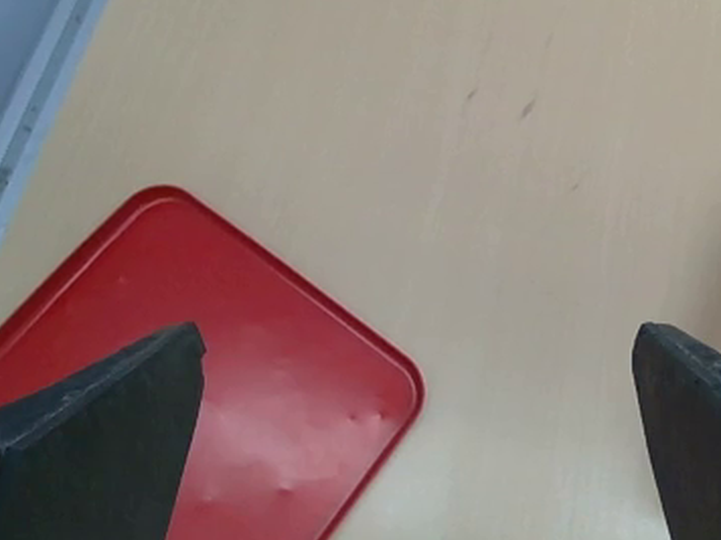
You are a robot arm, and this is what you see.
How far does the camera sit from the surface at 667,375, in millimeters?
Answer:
128 millimeters
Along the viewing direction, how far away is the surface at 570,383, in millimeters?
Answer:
401 millimeters
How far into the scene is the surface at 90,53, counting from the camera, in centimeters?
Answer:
46.3 centimeters
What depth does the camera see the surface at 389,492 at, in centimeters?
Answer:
38.6 centimeters
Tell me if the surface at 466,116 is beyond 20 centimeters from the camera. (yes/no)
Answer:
yes
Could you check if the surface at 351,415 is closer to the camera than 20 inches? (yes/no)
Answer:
yes
